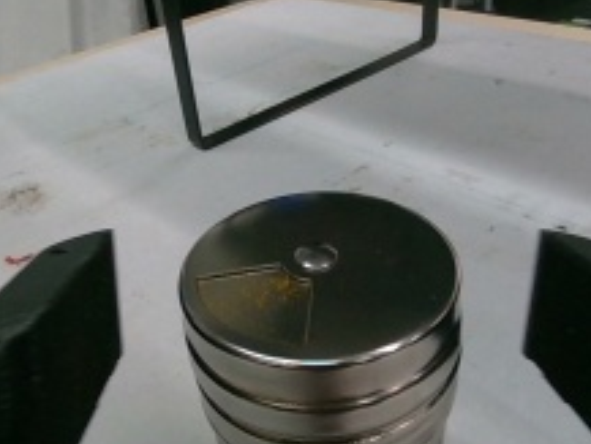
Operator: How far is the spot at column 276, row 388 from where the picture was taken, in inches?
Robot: 2.8
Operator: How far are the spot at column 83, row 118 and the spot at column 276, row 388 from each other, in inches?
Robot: 12.4
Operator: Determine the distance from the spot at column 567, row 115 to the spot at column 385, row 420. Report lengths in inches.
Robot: 10.5
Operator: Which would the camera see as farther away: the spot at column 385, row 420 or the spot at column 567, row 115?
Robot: spot at column 567, row 115
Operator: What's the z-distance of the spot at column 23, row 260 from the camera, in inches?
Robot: 9.0
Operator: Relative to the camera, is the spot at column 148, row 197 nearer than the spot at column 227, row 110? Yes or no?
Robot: yes
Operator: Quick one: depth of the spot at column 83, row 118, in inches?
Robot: 13.7
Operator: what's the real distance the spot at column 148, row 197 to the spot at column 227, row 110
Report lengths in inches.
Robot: 3.8
